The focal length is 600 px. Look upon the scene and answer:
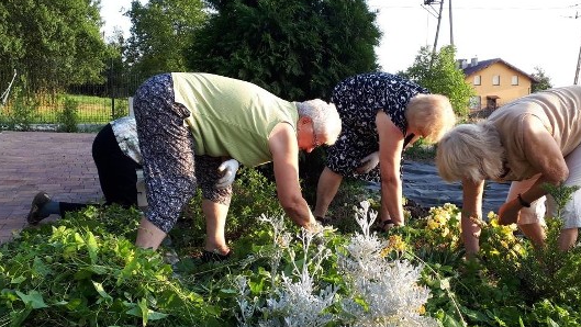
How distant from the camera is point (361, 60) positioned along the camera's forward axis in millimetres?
4967

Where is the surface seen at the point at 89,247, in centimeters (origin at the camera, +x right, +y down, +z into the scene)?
(-69, 29, 209)

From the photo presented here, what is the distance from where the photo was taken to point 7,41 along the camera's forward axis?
24.3 metres

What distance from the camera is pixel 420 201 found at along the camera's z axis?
20.8ft

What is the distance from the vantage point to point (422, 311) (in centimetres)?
165

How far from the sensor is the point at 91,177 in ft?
21.8

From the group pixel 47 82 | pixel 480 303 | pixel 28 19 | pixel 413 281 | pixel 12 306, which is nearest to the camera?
pixel 413 281

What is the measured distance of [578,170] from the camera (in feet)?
10.1

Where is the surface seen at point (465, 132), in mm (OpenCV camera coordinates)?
(799, -143, 2721)

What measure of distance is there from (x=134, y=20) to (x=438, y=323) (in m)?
34.2

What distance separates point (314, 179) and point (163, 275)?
3.05 m

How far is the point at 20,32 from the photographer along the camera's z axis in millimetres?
26095

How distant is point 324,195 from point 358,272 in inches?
93.9

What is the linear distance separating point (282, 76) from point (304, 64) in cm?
23

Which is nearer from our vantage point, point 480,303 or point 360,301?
point 360,301

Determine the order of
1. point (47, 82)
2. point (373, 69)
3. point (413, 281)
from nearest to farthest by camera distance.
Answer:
point (413, 281) → point (373, 69) → point (47, 82)

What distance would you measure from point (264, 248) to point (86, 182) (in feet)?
14.6

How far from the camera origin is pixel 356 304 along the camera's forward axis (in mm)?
1588

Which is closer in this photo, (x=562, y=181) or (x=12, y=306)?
(x=12, y=306)

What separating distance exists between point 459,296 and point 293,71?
264cm

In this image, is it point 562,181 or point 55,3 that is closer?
point 562,181

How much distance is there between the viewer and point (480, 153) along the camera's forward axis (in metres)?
2.67

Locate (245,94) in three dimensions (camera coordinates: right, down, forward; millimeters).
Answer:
(-209, -320, 2804)
